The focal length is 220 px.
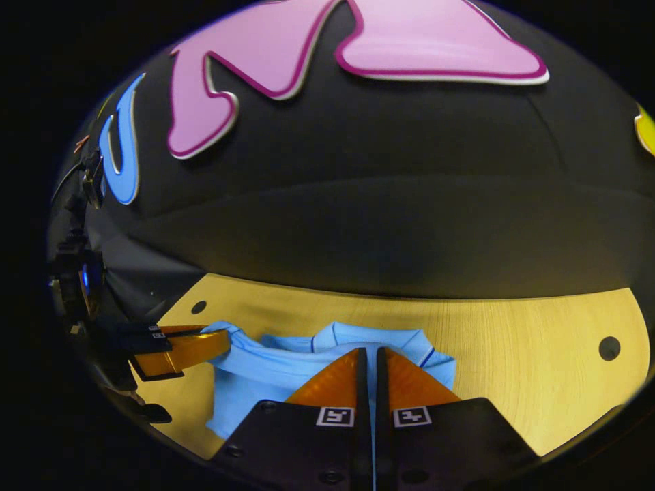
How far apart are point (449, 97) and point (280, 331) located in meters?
0.41

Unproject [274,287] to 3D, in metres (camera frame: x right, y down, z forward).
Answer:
(-0.116, 0.100, 0.452)

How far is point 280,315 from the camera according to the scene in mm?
378

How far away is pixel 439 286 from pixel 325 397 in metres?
0.24

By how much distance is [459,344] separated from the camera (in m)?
0.23

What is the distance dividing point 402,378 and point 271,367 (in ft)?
0.47

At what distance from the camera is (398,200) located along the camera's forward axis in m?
0.17

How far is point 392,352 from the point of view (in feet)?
0.41

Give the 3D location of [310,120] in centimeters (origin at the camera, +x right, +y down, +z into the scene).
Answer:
(-1.8, -10.6, 13.9)

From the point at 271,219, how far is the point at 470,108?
22.5 cm

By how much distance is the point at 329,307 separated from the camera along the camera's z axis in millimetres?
368

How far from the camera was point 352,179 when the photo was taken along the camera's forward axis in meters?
0.17

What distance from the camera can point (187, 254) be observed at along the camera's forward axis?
1.459 ft

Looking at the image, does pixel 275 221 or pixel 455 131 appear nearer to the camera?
pixel 455 131

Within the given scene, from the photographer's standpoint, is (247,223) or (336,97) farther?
(247,223)

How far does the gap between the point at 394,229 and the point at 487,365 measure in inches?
9.15

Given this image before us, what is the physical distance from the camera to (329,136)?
146 millimetres

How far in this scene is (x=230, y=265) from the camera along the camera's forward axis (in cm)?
41.8

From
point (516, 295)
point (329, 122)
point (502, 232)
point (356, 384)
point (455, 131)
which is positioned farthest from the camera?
point (516, 295)

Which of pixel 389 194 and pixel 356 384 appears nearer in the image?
pixel 356 384

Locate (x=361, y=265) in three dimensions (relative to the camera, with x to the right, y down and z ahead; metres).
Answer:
(0.043, 0.029, 0.270)

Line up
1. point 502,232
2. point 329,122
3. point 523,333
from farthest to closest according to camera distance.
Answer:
point 523,333
point 502,232
point 329,122

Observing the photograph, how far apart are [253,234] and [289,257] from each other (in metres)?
0.06
